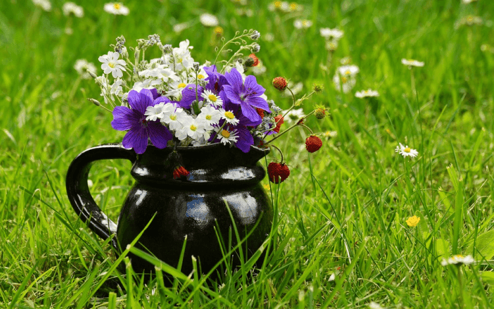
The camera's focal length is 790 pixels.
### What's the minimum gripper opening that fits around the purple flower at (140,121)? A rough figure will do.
To grasp the purple flower at (140,121), the gripper must open about 4cm.

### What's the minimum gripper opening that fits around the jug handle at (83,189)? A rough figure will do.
To grasp the jug handle at (83,189), the gripper must open about 5cm.

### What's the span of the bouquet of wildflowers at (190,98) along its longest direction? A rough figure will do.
The length of the bouquet of wildflowers at (190,98) is about 16cm.

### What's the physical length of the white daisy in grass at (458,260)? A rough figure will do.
The longest side of the white daisy in grass at (458,260) is approximately 2cm.

